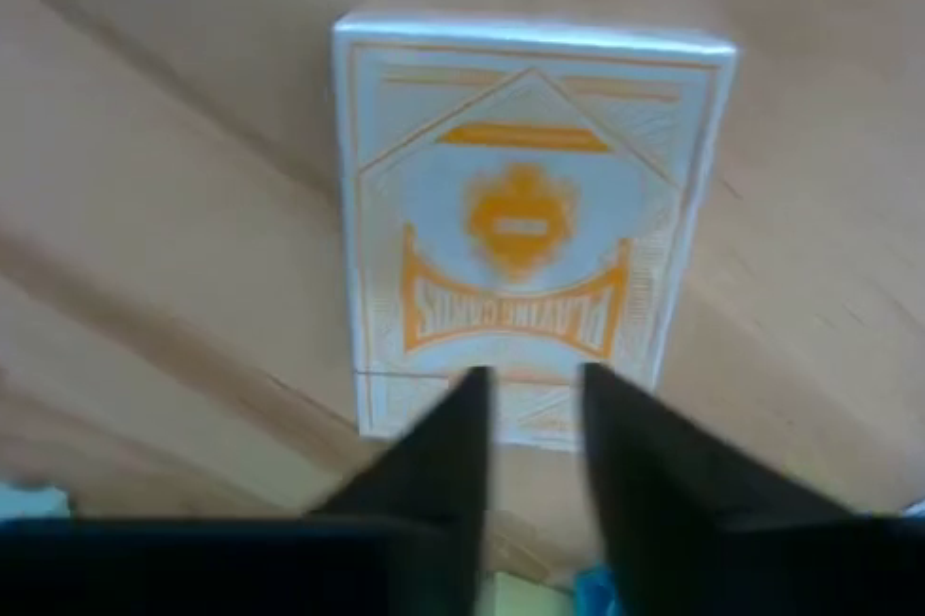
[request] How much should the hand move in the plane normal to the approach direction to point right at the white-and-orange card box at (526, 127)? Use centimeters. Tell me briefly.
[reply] Shift 0.3 cm to the left and 4.4 cm up.
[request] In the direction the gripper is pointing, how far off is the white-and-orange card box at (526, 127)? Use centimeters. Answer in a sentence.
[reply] Along where the gripper points, the separation between its tips and the white-and-orange card box at (526, 127) is 1.0 cm.
